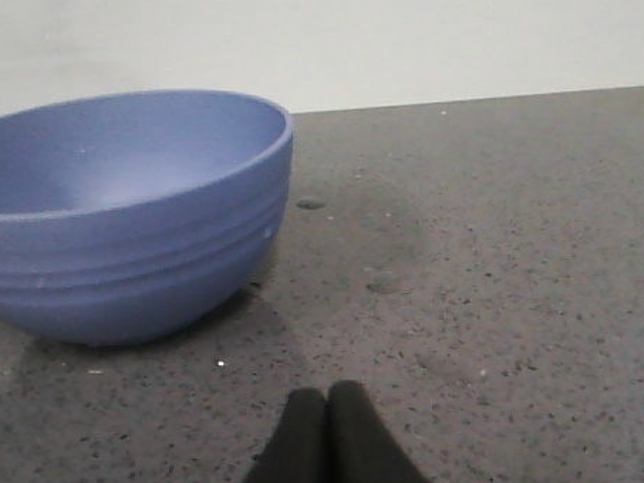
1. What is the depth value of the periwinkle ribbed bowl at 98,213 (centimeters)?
Roughly 20.6 centimeters.
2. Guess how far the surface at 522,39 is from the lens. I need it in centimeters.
Roughly 54.5 centimeters.
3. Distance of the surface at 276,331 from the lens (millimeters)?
Roughly 274 millimeters.
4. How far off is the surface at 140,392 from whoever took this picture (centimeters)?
Roughly 24.6 centimeters.
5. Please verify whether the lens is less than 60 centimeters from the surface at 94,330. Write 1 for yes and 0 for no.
1
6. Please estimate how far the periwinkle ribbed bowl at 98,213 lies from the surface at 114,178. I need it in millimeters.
Roughly 129 millimeters.
